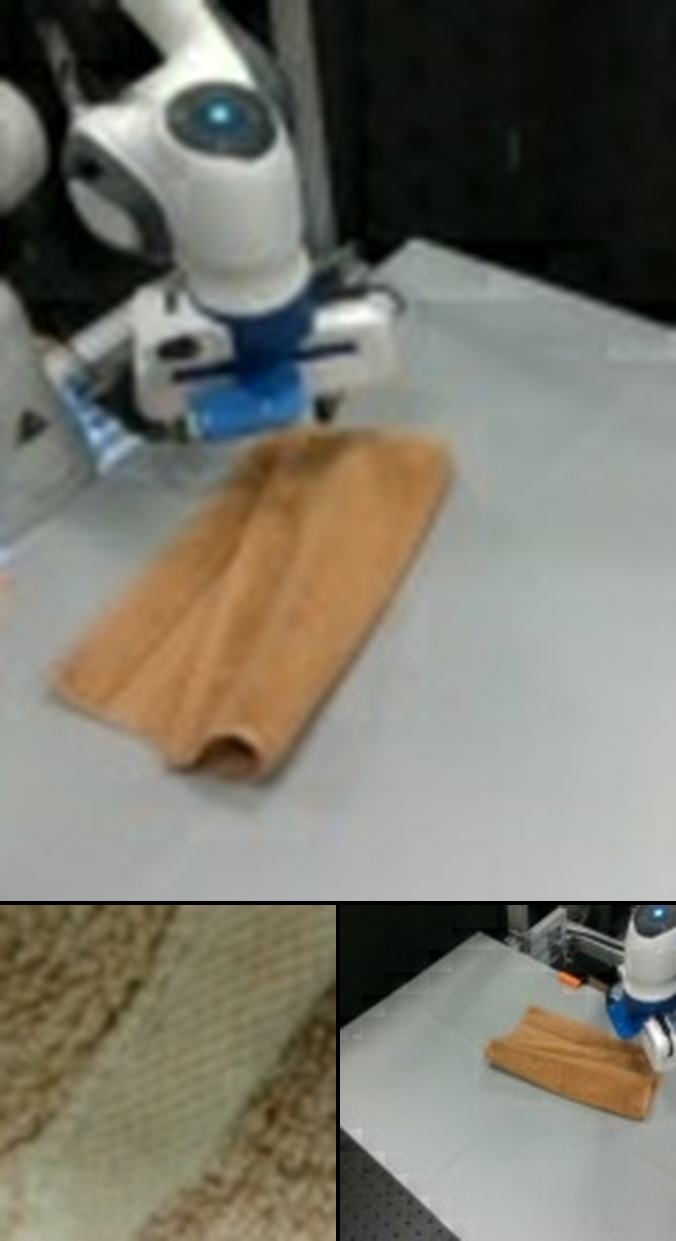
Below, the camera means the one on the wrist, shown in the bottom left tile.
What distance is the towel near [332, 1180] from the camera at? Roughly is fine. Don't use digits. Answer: four inches
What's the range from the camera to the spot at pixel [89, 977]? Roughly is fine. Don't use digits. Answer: three inches
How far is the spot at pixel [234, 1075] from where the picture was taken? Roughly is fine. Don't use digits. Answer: three inches
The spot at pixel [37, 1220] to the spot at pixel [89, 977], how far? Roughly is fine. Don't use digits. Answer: one inch
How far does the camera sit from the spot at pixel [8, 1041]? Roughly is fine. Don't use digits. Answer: three inches
